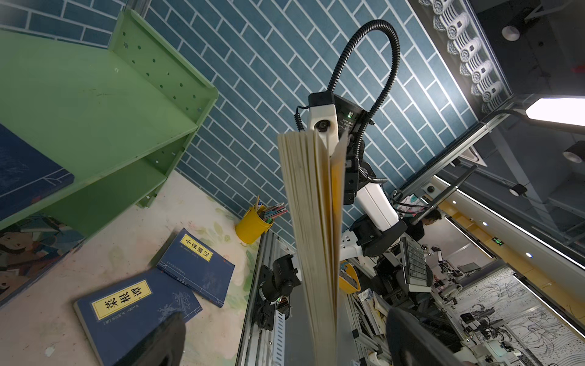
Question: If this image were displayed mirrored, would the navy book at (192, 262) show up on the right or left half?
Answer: right

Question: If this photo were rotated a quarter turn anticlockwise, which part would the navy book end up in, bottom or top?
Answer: bottom

